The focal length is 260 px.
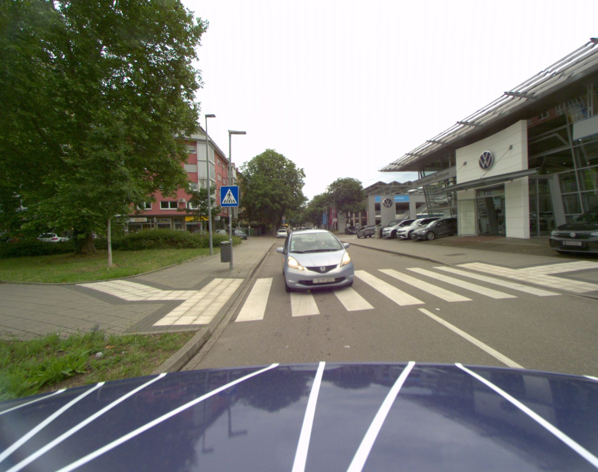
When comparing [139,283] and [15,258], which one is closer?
[139,283]

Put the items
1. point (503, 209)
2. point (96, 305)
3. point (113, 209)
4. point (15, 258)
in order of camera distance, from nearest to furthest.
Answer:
point (96, 305), point (113, 209), point (503, 209), point (15, 258)

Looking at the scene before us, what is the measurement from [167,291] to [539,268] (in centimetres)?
1118

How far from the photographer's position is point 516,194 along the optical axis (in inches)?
512

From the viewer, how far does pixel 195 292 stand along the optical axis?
7.49m

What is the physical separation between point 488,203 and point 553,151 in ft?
18.0

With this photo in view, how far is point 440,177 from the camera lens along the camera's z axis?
20.6 meters

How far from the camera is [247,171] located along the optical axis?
51902mm

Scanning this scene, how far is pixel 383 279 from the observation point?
7.83 meters

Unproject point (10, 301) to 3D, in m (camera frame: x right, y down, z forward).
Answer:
(-7.01, 1.60, 7.23)

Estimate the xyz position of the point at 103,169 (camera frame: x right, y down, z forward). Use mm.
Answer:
(-7537, -2585, 11052)

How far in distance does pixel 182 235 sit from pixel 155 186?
19.9ft

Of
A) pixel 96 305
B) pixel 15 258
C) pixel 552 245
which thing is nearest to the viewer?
pixel 96 305

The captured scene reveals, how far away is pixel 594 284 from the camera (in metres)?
5.74

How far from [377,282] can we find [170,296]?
5516 mm

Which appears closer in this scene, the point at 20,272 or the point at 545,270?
the point at 545,270

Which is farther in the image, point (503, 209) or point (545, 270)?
point (503, 209)

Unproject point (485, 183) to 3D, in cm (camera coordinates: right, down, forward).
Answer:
(989, -275, 1310)

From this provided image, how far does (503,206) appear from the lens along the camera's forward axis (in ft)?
54.2

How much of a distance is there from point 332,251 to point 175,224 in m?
39.7

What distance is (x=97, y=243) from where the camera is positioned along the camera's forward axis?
20.2 m

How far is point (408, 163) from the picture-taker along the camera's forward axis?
2400 cm

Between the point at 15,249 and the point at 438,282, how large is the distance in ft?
78.5
